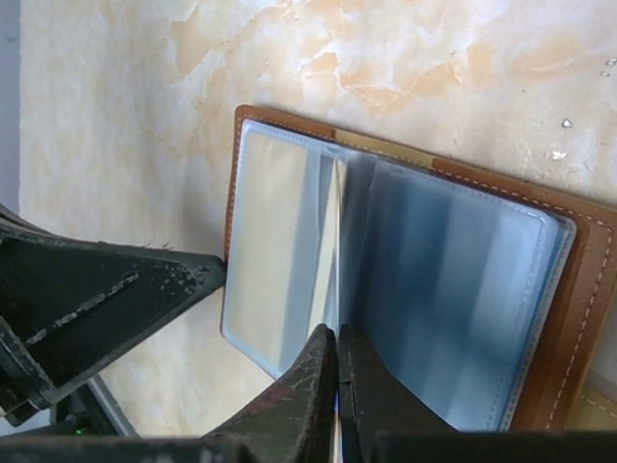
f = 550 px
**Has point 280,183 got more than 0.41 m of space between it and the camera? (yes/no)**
no

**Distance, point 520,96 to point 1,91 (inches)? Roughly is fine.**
22 in

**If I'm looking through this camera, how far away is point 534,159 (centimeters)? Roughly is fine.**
13 cm

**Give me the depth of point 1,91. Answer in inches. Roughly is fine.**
22 in

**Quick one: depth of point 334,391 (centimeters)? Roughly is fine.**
11 cm

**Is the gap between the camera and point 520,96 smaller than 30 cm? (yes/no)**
yes

